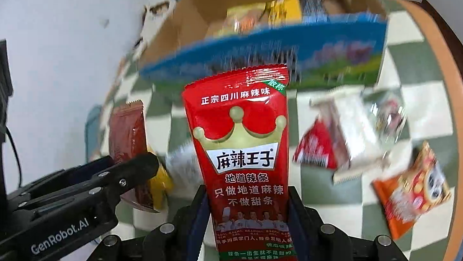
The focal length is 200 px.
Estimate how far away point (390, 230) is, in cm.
17.7
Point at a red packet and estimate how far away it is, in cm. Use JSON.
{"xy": [236, 112], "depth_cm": 9.0}
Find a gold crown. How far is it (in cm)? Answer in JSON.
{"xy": [240, 138], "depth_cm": 9.2}
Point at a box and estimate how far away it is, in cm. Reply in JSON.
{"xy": [336, 51], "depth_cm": 20.2}
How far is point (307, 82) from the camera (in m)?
0.270
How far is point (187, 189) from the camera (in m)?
0.308
